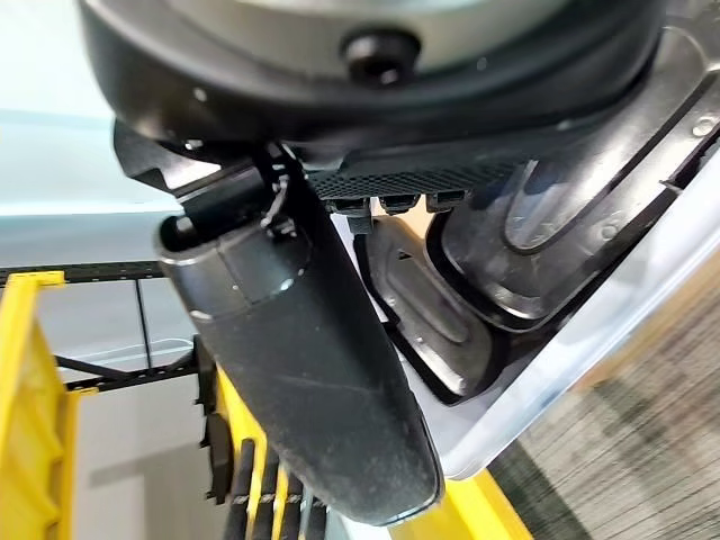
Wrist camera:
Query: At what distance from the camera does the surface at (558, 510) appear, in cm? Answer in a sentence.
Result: In this image, the depth of the surface at (558, 510) is roughly 70.2 cm.
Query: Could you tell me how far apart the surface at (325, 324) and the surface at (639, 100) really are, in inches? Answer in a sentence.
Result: The segment joining the surface at (325, 324) and the surface at (639, 100) has a length of 10.9 in.
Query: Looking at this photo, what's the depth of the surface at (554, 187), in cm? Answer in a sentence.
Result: From the lens, the surface at (554, 187) is about 26.9 cm away.
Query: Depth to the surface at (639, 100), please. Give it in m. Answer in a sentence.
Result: The surface at (639, 100) lies at roughly 0.221 m from the camera.
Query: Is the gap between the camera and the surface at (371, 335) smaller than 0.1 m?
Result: yes
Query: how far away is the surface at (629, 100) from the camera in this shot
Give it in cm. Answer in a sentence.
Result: The camera sees the surface at (629, 100) at a depth of 5.7 cm.
